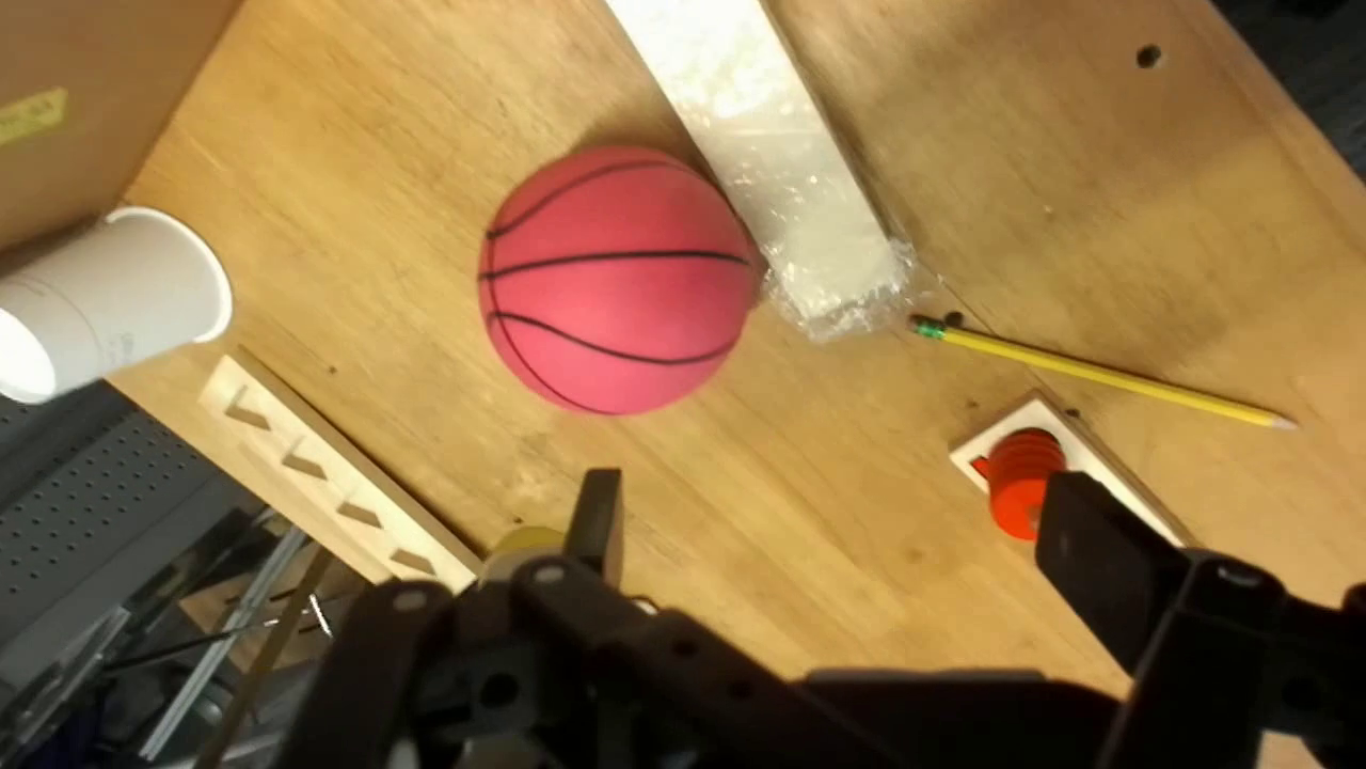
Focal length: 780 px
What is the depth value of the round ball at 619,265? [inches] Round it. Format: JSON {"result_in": 11}
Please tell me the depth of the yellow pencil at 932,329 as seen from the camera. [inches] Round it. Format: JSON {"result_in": 15}
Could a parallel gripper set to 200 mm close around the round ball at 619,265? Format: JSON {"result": true}
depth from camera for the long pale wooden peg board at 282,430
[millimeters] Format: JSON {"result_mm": 510}
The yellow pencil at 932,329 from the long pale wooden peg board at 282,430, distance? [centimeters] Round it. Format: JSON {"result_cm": 41}
